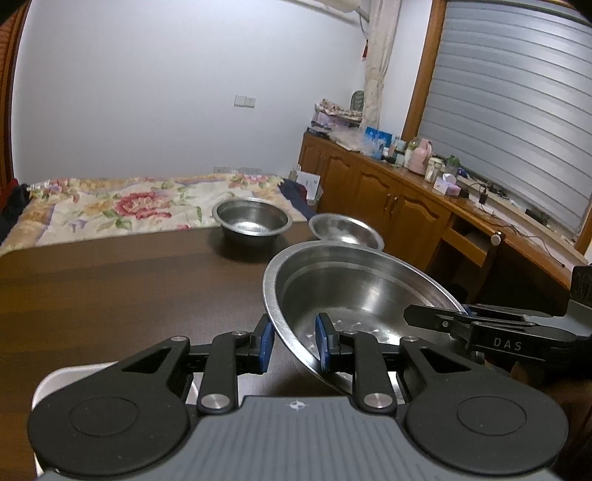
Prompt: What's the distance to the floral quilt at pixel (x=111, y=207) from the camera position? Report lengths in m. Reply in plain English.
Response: The range from the camera to the floral quilt at pixel (x=111, y=207) is 0.94 m.

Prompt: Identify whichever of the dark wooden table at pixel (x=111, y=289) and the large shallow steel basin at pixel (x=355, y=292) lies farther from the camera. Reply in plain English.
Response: Comparing the dark wooden table at pixel (x=111, y=289) with the large shallow steel basin at pixel (x=355, y=292), the object at greater depth is the dark wooden table.

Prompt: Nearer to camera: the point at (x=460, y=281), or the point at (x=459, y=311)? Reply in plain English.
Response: From the camera's viewpoint, the closer of the point at (x=460, y=281) and the point at (x=459, y=311) is the point at (x=459, y=311).

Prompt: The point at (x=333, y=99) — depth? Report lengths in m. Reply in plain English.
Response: As far as I can tell, the point at (x=333, y=99) is 2.20 m from the camera.

